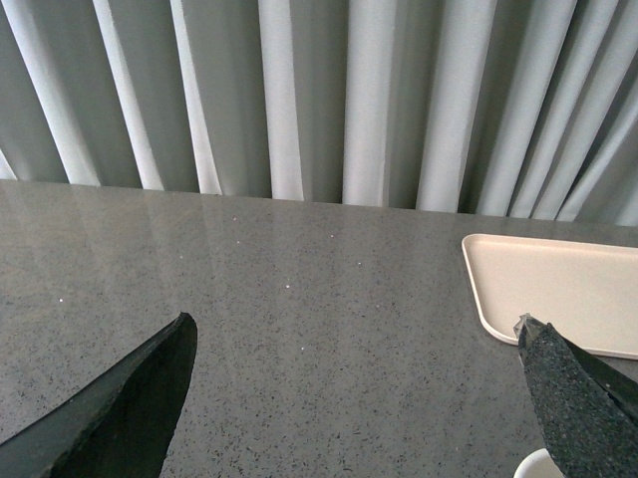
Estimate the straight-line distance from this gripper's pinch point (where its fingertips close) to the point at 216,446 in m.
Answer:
0.277

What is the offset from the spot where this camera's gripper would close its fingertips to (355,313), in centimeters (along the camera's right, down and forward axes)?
(3.4, 5.7, 35.8)

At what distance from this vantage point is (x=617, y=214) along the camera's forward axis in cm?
67.9

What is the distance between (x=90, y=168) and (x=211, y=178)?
240mm

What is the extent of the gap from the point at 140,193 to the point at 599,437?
77.5 cm

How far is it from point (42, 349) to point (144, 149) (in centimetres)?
39.9

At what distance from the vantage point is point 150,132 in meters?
0.675

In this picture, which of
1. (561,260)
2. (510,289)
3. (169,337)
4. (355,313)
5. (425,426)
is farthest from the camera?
(561,260)

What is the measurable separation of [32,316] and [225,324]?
224 millimetres

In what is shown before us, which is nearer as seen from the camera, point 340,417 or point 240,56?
point 340,417

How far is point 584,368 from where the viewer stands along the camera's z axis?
78 mm

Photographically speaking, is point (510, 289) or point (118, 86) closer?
point (510, 289)

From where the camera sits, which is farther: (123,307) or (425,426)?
(123,307)

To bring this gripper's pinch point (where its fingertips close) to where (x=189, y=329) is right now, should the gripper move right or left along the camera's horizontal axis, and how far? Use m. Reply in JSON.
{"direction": "left", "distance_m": 0.040}

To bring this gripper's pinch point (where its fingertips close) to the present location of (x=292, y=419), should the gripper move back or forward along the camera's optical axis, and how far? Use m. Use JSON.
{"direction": "forward", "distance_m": 0.241}

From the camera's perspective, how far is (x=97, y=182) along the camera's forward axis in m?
0.758

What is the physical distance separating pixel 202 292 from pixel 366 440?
0.866 feet

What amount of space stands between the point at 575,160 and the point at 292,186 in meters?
0.453

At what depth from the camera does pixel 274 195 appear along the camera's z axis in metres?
0.730

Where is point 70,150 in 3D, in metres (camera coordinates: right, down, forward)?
(-0.454, -0.172, 0.722)

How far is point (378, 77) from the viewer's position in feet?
1.876

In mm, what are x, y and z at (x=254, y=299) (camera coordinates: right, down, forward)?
(-76, 65, 478)

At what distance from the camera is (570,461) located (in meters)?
0.082

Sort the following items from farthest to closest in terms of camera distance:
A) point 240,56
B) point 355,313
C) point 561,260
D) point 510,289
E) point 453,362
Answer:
point 240,56
point 561,260
point 510,289
point 355,313
point 453,362

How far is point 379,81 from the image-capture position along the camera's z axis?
0.574m

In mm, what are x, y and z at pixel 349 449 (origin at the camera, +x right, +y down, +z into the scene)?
(25, 166, 320)

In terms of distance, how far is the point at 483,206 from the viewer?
0.689 meters
